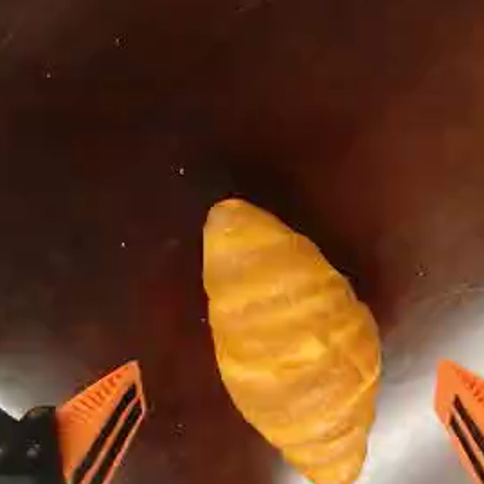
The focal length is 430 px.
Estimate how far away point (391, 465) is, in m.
0.230
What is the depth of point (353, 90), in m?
0.173
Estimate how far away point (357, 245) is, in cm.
19.3
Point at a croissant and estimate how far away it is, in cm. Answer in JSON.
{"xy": [294, 333], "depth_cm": 16.1}
